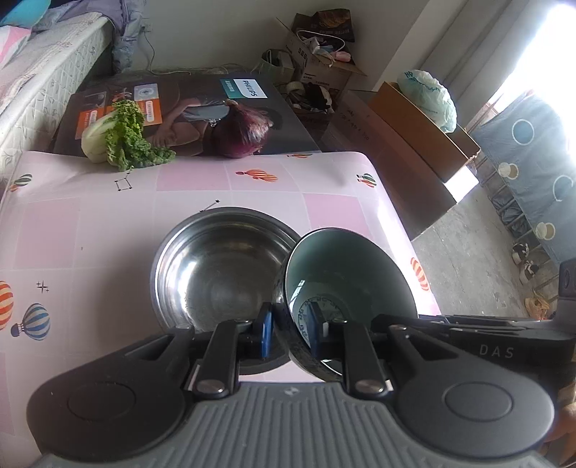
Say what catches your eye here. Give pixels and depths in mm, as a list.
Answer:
- red onion (243, 135): 399 mm
- leafy cabbage (122, 140): 323 mm
- ceramic bowl (346, 274): 198 mm
- steel bowl (216, 274): 278 mm

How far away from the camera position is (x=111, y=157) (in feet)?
1.039

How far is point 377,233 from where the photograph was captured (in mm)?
404

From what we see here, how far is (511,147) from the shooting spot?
151.3 cm

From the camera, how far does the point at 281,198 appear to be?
370 millimetres

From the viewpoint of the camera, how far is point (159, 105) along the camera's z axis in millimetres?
469

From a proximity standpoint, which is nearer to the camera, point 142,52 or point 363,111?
point 363,111

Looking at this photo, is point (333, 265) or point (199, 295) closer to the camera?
point (333, 265)

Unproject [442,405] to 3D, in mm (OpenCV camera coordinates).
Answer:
(36, 37, 47)

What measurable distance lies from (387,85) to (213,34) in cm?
110.4

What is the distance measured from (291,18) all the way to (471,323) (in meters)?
1.738

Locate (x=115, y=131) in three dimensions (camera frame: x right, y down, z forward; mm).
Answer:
(-269, -176, 319)

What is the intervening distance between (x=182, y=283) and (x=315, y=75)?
139.2cm

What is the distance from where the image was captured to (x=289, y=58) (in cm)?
127.6

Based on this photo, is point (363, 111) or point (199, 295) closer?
point (199, 295)

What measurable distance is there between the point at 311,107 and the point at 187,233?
1234 mm

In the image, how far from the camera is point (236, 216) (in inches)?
11.03

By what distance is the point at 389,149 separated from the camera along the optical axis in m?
0.845
